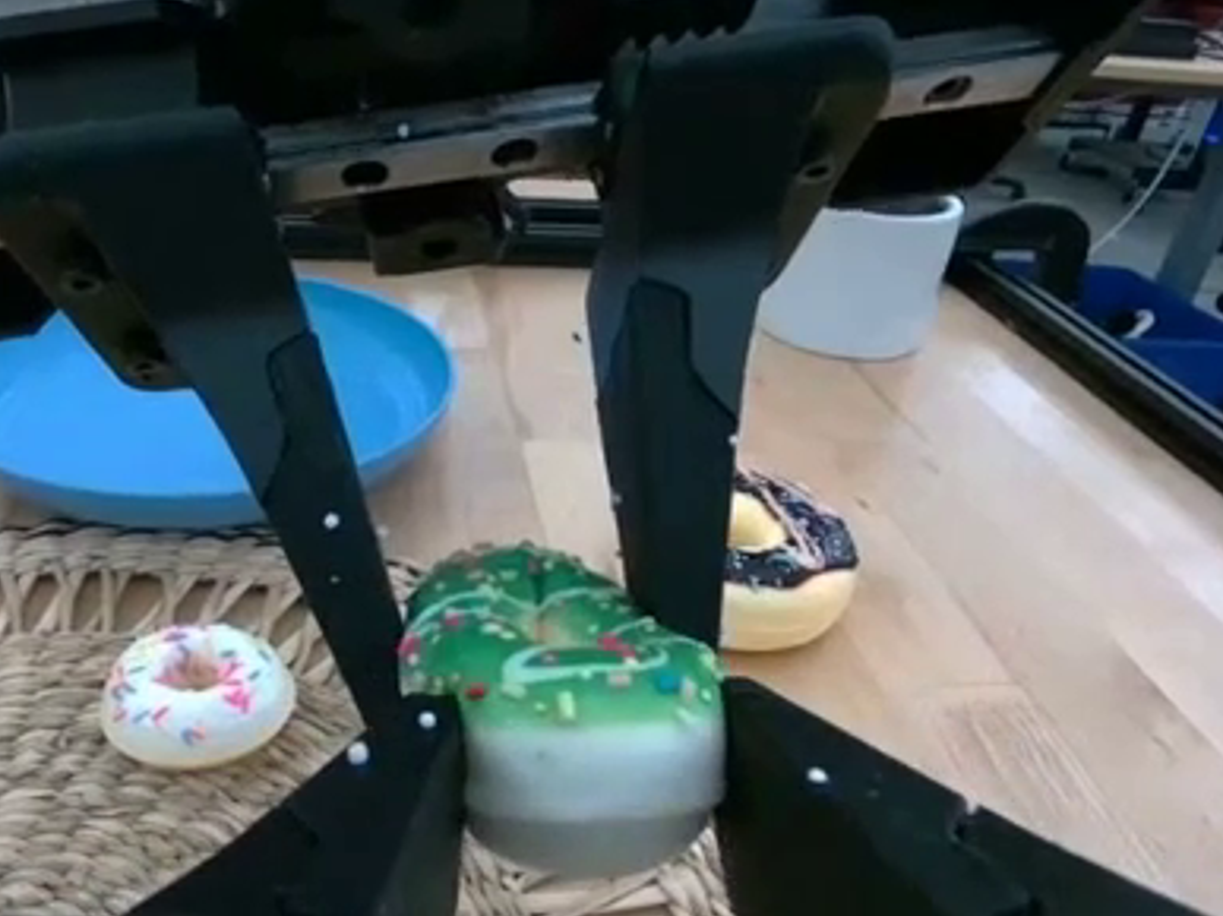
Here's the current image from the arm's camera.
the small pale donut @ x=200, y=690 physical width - 5 cm
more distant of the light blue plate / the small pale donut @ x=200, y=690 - the light blue plate
